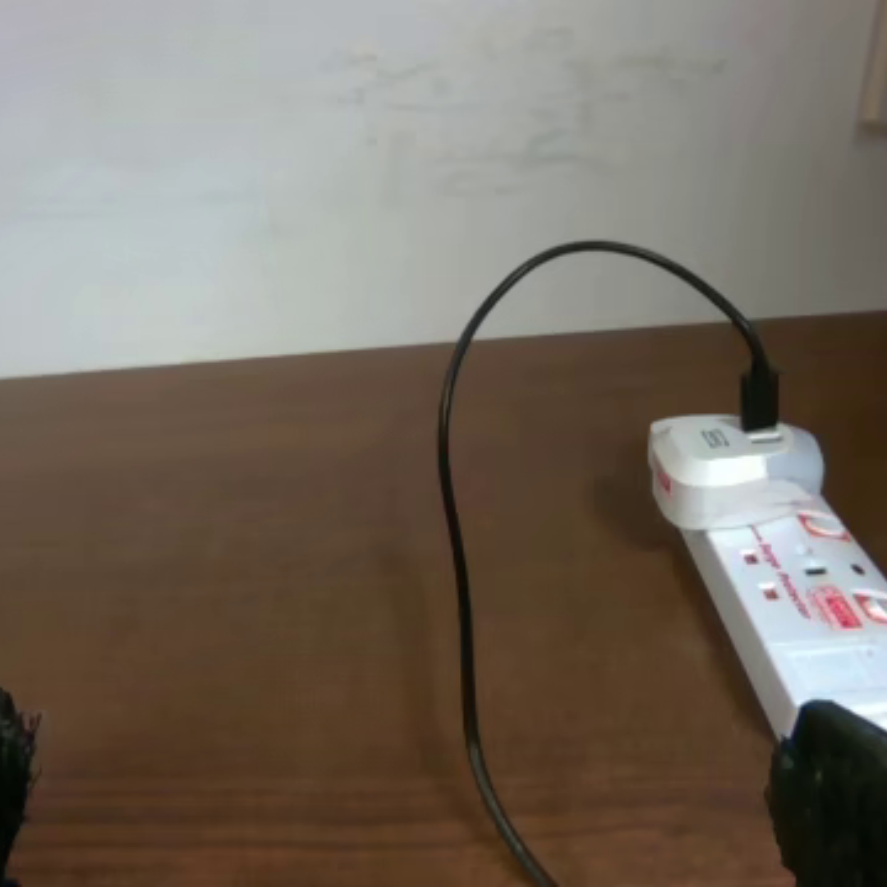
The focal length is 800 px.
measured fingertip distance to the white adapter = 25.7 cm
